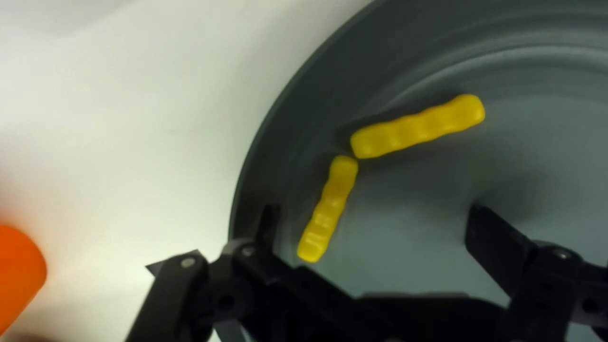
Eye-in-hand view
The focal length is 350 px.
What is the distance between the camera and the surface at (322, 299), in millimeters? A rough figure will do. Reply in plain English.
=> It's 86 millimeters away.
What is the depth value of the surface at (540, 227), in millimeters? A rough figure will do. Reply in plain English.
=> The surface at (540, 227) sits about 166 millimeters away.
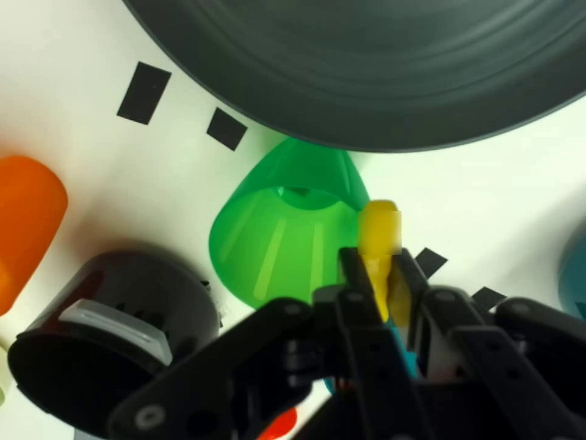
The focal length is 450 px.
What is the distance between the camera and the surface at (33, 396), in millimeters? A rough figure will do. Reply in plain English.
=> It's 291 millimeters away.
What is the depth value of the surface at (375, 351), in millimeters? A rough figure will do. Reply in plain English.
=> The surface at (375, 351) sits about 96 millimeters away.
